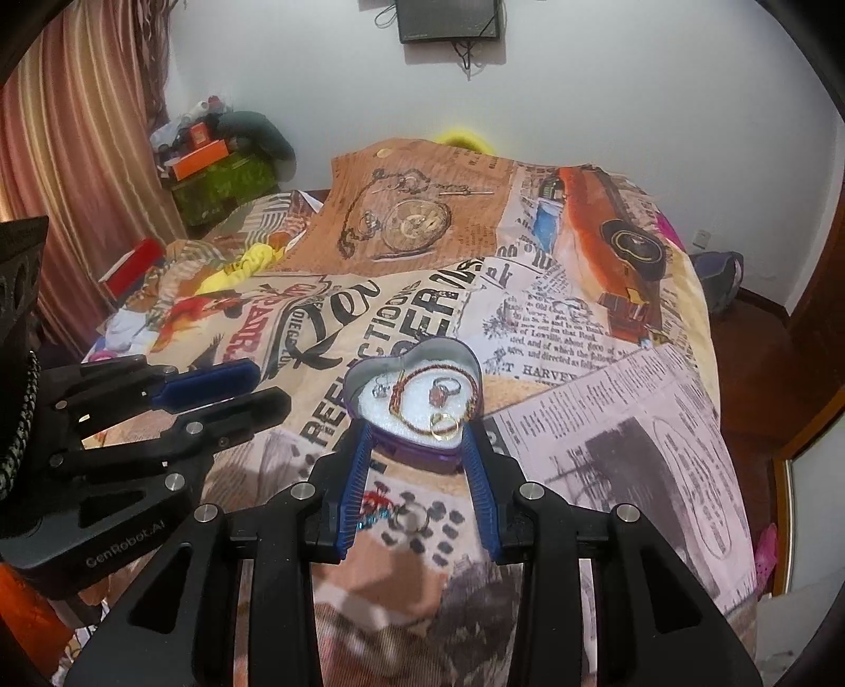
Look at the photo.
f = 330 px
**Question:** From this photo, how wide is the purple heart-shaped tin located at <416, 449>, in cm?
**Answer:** Close to 9.4 centimeters.

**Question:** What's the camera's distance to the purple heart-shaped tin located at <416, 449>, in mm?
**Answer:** I'd estimate 197 millimeters.

